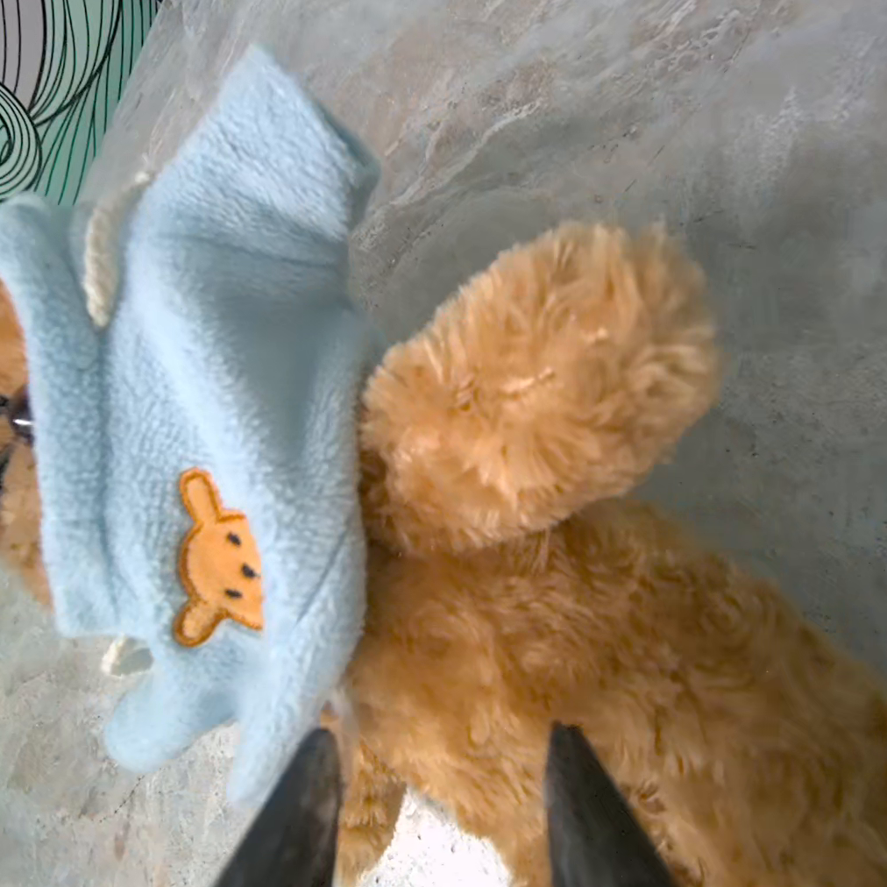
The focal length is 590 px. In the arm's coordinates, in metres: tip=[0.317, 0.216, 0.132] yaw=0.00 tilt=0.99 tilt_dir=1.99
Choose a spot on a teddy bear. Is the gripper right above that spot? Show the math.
Teddy bear: pixel (552, 606)
Spot straight below the gripper: (527, 742)
Offset right in the picture: about 0.008 m
Offset up in the picture: about 0.025 m
Picture right, in the arm's axes = (cos(yaw), sin(yaw)) = (cos(0.00), sin(0.00)) = (1.000, 0.000)
Picture up, in the arm's axes = (-sin(yaw), cos(yaw)) = (0.000, 1.000)
Move = offset right * picture right + offset up * picture up = 0.008 * (1.000, 0.000) + 0.025 * (0.000, 1.000) = (0.008, 0.025) m
Goal = tip + move = (0.317, 0.216) + (0.008, 0.025) = (0.325, 0.241) m
Distance to move = sqrt(0.008^2 + 0.025^2) = 0.026 m
Lined up (within 0.02 m)? 0.026 >= 0.02, so no
